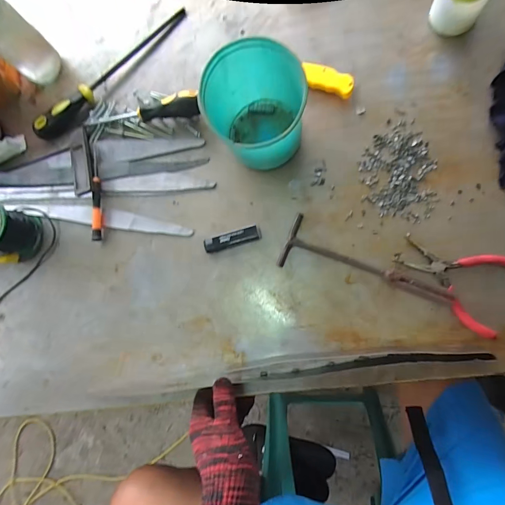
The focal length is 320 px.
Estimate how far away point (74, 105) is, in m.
0.487
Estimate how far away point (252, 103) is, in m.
0.365
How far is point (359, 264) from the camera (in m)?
0.415
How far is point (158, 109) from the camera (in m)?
0.467
